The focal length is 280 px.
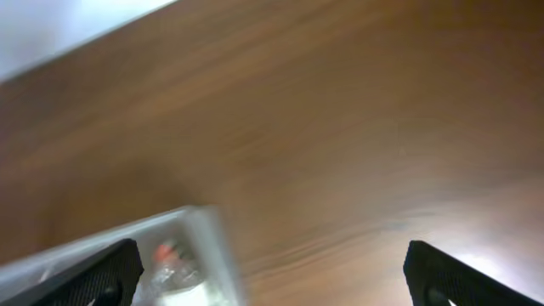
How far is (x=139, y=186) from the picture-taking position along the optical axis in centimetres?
39.5

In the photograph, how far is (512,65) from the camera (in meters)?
0.365

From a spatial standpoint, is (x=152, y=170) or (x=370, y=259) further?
(x=152, y=170)

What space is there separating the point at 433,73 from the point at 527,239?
246mm

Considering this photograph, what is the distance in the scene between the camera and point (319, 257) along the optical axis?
1.220 ft

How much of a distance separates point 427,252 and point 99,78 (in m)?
0.464

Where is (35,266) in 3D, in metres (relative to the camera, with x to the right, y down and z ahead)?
(-0.343, 0.168, 0.400)

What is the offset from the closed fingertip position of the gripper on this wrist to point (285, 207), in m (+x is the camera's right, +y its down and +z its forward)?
(0.022, 0.042, 0.283)

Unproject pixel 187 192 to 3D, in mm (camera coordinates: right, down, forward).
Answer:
(-116, 57, 389)

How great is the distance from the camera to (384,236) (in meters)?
0.367

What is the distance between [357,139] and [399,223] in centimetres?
12.5

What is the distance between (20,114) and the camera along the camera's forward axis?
41.3cm

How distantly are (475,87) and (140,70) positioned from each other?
46.9 centimetres

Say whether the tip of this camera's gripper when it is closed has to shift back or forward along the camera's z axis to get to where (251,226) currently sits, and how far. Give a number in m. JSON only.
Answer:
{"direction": "forward", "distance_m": 0.286}

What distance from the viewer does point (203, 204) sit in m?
0.387

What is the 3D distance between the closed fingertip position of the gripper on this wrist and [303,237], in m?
0.295

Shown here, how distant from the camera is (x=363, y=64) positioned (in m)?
0.380

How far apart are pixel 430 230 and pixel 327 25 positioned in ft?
1.023

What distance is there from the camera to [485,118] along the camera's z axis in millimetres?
364

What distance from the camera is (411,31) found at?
0.377 metres

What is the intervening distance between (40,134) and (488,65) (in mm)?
646

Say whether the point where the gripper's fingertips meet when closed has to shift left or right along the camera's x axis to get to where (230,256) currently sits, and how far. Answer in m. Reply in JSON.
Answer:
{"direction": "left", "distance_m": 0.053}

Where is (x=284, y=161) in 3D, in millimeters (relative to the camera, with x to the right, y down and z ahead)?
(20, 14, 381)
